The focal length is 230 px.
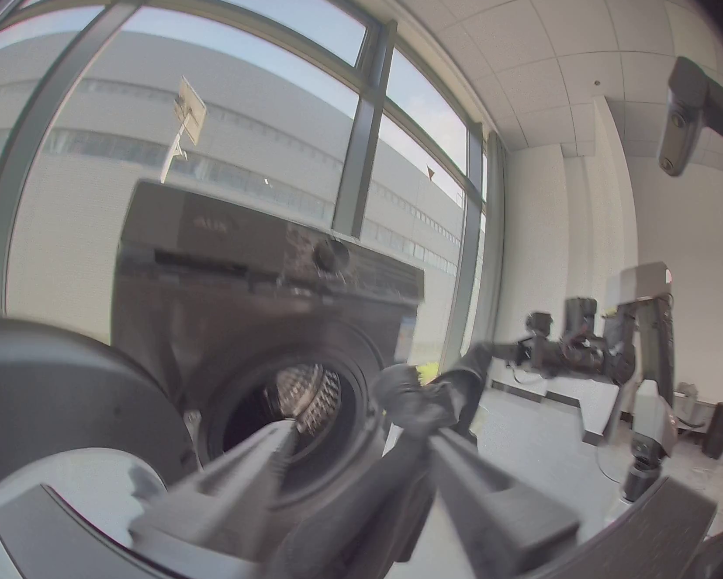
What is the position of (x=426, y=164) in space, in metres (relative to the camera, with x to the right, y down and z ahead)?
(0.528, -1.014, 1.696)

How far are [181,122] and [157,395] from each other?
3.607ft

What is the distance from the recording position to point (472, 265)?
7.090 ft

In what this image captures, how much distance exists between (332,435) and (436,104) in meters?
2.562

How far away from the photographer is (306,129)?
3.398 feet

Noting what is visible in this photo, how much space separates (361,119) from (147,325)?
4.659 ft

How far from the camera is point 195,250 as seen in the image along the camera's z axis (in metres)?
0.225

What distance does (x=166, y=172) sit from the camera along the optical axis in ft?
2.131

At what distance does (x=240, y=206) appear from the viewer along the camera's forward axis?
0.883 ft

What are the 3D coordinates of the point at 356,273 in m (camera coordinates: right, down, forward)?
(-0.008, -0.029, 0.403)

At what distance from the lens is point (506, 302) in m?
2.217

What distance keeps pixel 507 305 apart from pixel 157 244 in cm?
270.9

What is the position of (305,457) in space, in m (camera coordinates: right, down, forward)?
(-0.130, 0.398, 0.446)

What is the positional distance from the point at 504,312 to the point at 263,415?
8.097 ft

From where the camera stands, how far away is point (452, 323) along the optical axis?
6.814 feet

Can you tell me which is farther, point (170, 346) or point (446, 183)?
point (446, 183)

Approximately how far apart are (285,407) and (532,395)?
8.400 ft

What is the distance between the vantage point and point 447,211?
1.942 m

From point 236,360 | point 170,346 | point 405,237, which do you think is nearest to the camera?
point 170,346

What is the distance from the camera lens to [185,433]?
0.191 m

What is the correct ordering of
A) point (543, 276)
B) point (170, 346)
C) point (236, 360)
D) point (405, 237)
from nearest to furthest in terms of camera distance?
point (170, 346)
point (236, 360)
point (405, 237)
point (543, 276)

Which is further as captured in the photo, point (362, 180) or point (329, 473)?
point (362, 180)
